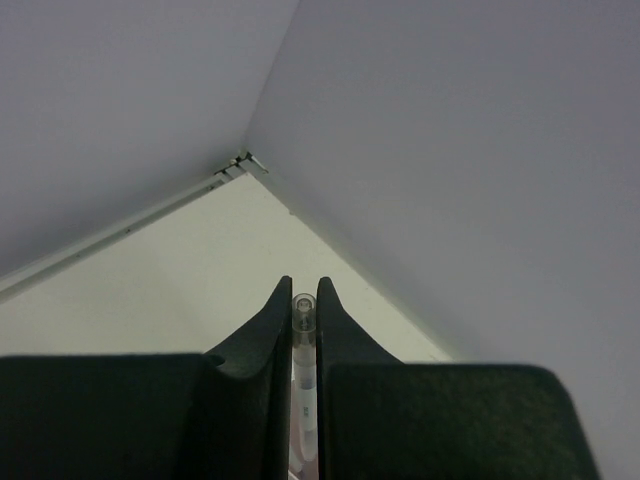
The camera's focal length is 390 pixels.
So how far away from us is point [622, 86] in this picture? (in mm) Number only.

327

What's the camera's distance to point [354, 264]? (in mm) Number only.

569

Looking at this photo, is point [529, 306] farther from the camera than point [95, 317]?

Yep

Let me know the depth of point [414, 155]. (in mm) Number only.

462

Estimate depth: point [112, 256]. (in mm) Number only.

414

